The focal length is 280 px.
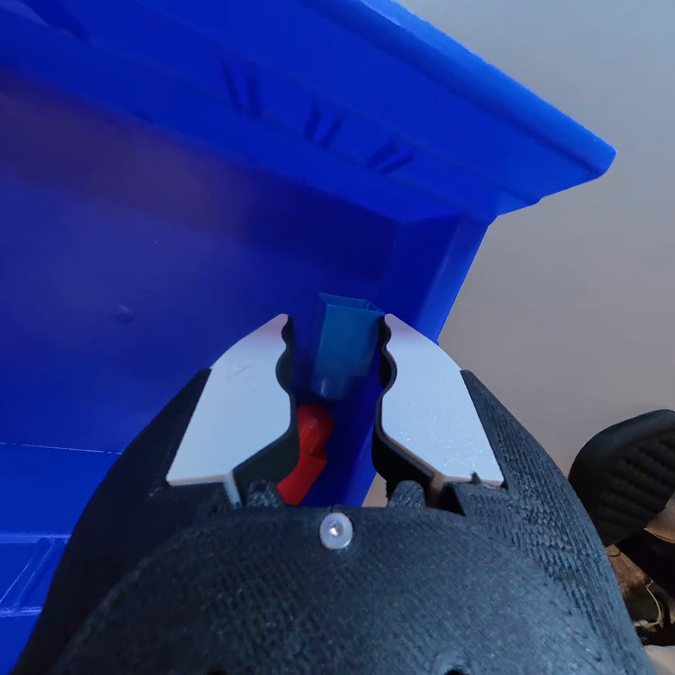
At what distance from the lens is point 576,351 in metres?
0.228

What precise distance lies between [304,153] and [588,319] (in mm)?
240

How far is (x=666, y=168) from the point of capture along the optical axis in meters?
0.185

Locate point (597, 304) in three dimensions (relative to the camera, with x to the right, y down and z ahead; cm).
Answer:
(19.8, -2.5, 21.5)

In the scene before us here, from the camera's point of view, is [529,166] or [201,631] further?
[529,166]

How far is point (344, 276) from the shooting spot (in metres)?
0.167

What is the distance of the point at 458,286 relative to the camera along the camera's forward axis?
131 mm

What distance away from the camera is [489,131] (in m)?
0.067

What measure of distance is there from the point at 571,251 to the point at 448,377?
0.177 metres

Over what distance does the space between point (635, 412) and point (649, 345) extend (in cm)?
7.4

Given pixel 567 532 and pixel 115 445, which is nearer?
pixel 567 532

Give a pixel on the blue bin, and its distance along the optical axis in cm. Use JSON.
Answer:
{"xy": [182, 255], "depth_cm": 14.6}

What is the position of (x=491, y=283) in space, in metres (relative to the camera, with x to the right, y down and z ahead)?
(0.104, -0.036, 0.191)

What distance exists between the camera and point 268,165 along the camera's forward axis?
13.4 cm

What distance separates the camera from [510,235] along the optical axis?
181mm

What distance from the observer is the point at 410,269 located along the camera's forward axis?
147 millimetres

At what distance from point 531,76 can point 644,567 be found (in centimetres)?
63.8

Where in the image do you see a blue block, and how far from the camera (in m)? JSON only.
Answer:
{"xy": [345, 347], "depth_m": 0.136}

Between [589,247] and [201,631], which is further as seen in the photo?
[589,247]
